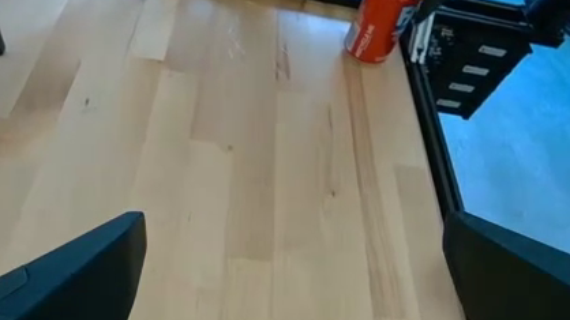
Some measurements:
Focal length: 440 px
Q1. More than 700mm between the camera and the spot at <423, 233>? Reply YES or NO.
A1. NO

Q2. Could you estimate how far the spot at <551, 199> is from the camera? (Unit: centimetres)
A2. approximately 176.9cm

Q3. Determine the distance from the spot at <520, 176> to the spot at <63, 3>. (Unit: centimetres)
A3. approximately 176.3cm

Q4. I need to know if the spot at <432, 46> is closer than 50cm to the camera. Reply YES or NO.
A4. NO

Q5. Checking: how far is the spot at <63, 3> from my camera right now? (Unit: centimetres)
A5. approximately 54.8cm

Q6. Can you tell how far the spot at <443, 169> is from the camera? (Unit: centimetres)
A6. approximately 54.0cm

